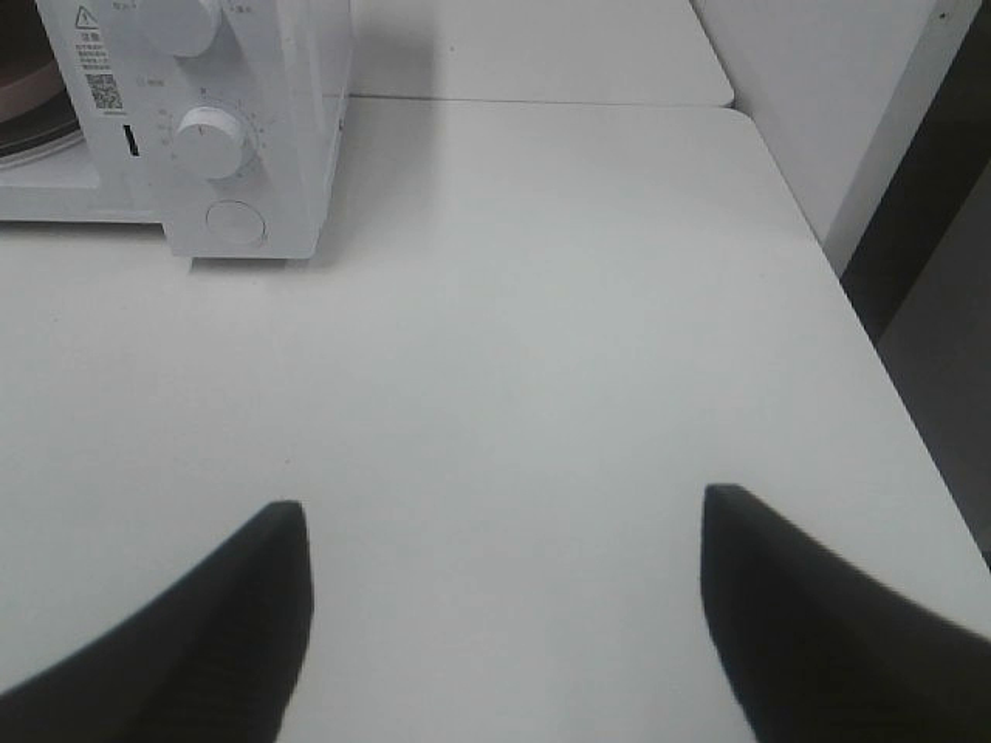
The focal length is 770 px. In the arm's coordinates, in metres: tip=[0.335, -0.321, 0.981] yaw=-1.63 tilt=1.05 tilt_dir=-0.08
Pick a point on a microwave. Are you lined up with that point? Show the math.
Microwave: at (281, 93)
Where the gripper would land if it went straight down: below the image
Error right in the image ≈ -0.104 m
Error up in the image ≈ 0.323 m
Image right, in the arm's axes = (cos(yaw), sin(yaw)) = (cos(-1.63), sin(-1.63)) = (-0.059, -0.998)
Image up, in the arm's axes = (-sin(yaw), cos(yaw)) = (0.998, -0.059)
Move = error right * image right + error up * image up = -0.104 * (-0.059, -0.998) + 0.323 * (0.998, -0.059) = (0.328, 0.085) m
New position = tip + move = (0.335, -0.321) + (0.328, 0.085) = (0.663, -0.236) m
Distance to move = sqrt(0.328^2 + 0.085^2) = 0.339 m
Lined up (within 0.02 m)? 0.339 >= 0.02, so no
